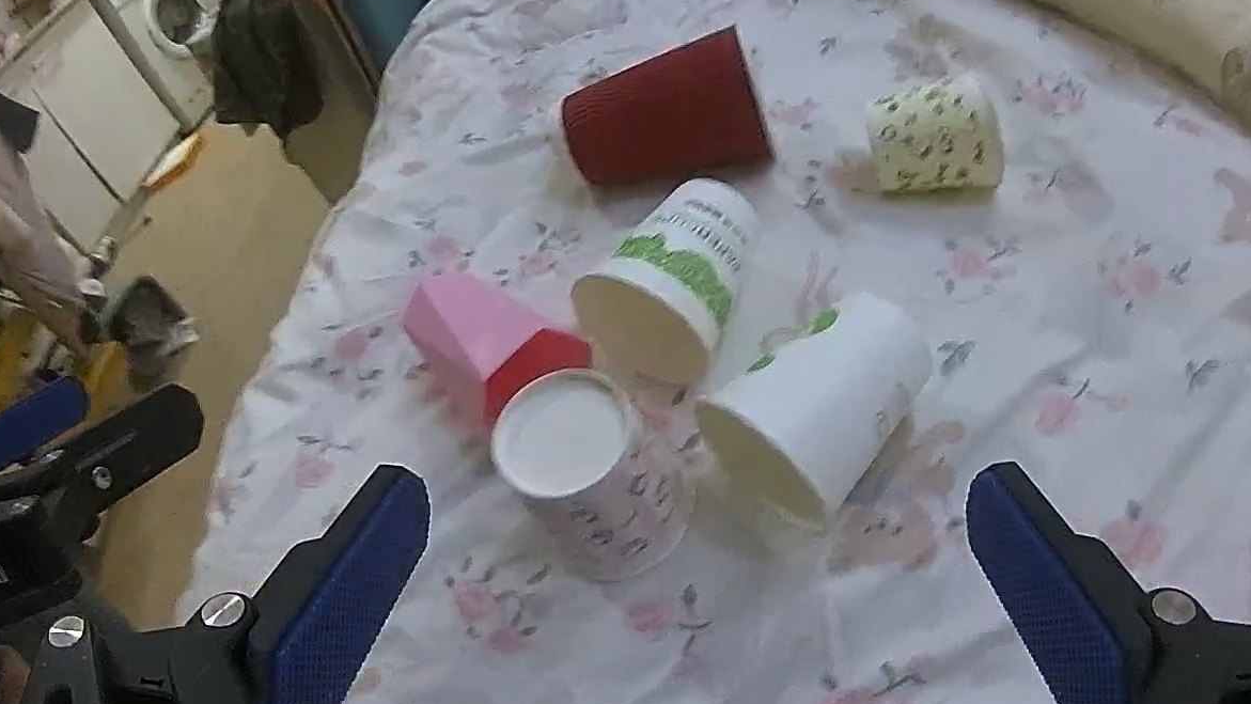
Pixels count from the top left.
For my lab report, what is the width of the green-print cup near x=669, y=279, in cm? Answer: Something like 6.2 cm.
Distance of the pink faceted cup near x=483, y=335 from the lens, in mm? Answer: Depth: 284 mm.
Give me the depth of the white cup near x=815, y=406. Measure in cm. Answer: It's roughly 22.8 cm from the lens.
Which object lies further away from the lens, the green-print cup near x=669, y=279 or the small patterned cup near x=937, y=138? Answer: The small patterned cup is the more distant one.
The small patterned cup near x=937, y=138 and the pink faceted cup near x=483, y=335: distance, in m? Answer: My estimate is 0.249 m.
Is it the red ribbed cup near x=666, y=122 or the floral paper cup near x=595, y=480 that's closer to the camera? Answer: The floral paper cup is the nearer one.
